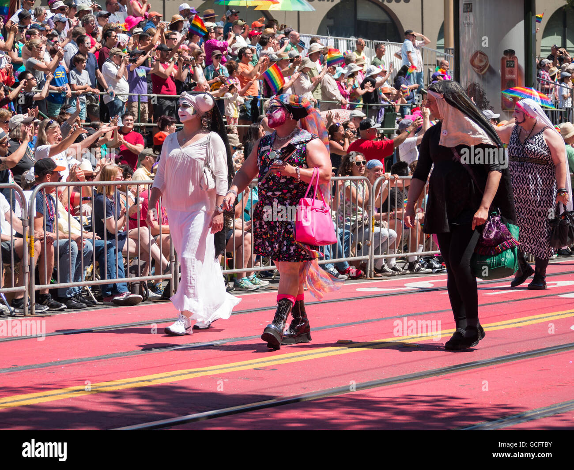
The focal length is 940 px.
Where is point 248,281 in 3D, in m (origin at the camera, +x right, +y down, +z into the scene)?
(-0.49, 0.59, 11.99)

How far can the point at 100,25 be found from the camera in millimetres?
19250

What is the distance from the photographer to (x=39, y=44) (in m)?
15.4

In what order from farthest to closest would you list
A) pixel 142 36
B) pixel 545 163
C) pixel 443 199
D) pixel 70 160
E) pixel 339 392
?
pixel 142 36, pixel 70 160, pixel 545 163, pixel 443 199, pixel 339 392

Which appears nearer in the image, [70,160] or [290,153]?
[290,153]

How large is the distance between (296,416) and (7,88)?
10379 mm

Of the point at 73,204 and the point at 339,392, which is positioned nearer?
the point at 339,392

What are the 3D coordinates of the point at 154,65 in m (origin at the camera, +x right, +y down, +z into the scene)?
(-2.40, -3.07, 17.03)

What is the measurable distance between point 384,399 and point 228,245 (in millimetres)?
6247

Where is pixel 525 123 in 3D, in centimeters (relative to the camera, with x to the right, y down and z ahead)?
(276, -129, 1088)

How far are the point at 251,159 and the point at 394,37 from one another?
34239mm

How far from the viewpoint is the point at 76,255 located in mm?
10602

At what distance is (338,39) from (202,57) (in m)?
12.7

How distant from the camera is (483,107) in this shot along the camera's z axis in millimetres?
14984

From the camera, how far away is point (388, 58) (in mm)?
28359

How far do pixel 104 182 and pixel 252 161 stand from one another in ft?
10.5

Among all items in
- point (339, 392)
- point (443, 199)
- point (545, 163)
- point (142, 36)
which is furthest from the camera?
point (142, 36)

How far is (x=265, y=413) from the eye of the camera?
5.61 metres

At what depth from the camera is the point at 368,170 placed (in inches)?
543

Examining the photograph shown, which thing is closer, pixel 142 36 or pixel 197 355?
pixel 197 355

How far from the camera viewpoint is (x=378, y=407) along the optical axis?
5.74 m

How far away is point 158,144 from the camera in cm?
1443
